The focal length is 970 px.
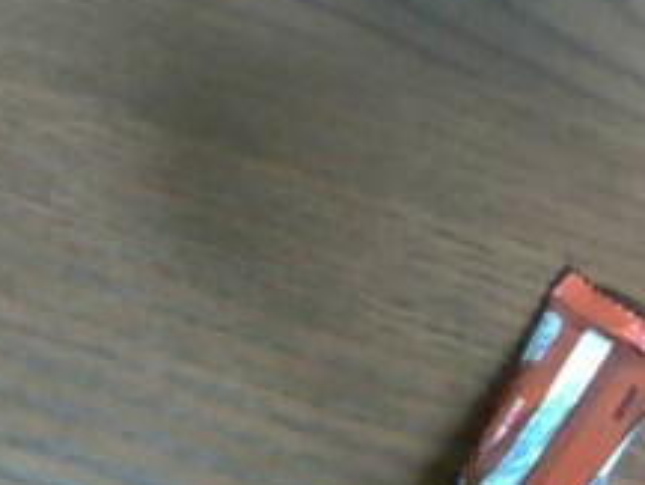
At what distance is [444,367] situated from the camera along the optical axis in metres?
0.31

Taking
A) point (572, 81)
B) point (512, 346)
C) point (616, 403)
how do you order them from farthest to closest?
point (572, 81), point (512, 346), point (616, 403)

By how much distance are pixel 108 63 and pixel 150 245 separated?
60 millimetres

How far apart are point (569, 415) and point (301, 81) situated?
136 mm

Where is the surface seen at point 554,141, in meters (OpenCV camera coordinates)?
(0.079, -0.034, 0.328)

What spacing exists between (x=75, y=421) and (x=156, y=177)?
7.9 centimetres

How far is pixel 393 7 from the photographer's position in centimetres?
32.9

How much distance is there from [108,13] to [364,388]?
14.4 centimetres

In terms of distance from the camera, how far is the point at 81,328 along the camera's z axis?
29.4 cm

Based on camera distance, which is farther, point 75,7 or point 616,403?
point 75,7

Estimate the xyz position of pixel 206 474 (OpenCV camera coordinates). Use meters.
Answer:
(-0.035, 0.070, 0.290)

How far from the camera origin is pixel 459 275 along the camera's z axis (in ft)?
1.03

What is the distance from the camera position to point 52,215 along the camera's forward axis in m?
0.30

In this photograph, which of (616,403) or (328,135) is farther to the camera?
(328,135)

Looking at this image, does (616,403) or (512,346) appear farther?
(512,346)

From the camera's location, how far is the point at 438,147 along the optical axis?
0.32 meters

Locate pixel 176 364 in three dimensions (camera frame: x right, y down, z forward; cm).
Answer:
(-4.4, 3.7, 29.6)

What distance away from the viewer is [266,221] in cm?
30.9

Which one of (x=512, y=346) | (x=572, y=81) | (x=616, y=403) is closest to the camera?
(x=616, y=403)

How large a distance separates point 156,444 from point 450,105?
0.15 metres

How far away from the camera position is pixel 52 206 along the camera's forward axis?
30.0 centimetres

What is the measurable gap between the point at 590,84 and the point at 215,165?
13.2 cm

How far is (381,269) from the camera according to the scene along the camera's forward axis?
0.31m
